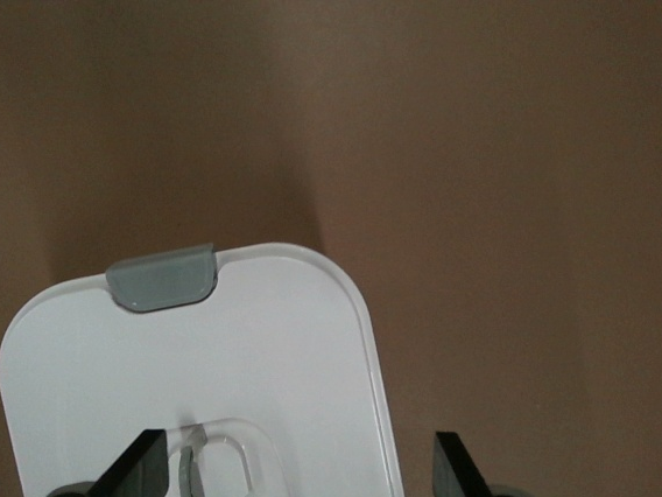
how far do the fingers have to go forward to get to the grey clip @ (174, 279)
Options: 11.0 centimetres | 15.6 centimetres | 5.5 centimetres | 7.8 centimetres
11.0 centimetres
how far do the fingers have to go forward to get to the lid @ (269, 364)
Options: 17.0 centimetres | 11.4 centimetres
11.4 centimetres
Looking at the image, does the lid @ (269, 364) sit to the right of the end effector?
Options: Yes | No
No
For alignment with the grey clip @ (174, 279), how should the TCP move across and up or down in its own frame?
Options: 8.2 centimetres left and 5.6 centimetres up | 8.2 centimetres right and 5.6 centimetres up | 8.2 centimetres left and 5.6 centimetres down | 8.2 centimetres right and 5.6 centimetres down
8.2 centimetres left and 5.6 centimetres up
